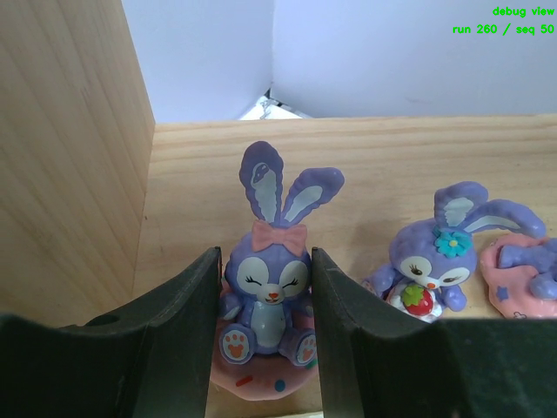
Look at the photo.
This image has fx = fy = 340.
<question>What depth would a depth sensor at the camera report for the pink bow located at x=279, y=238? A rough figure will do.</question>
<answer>I'd say 129 millimetres.</answer>
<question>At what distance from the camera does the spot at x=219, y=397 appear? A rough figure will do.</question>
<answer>Roughly 151 millimetres from the viewpoint.</answer>
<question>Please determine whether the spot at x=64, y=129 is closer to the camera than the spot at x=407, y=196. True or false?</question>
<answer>True.</answer>
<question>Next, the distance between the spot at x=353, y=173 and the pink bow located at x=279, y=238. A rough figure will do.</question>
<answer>Around 125 millimetres.</answer>
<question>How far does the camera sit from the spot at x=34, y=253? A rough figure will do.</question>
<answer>The camera is 95 millimetres from the spot at x=34, y=253.</answer>
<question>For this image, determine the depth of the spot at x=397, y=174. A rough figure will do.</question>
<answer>That's 240 millimetres.</answer>
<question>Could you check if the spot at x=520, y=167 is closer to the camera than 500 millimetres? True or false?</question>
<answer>True.</answer>
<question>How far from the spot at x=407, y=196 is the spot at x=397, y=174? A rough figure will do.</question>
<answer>They're about 20 millimetres apart.</answer>
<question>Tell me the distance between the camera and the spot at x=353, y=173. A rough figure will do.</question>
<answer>Estimated at 238 millimetres.</answer>
